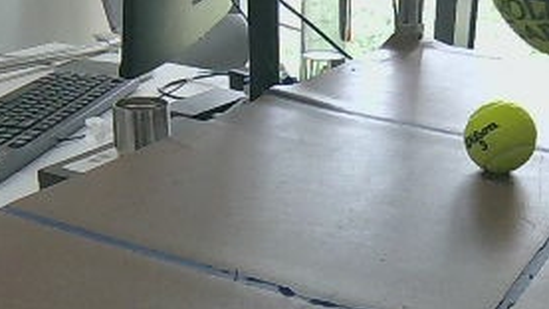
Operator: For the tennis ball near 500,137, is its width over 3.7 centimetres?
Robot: yes
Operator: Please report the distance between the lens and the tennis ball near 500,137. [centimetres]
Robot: roughly 84.0 centimetres
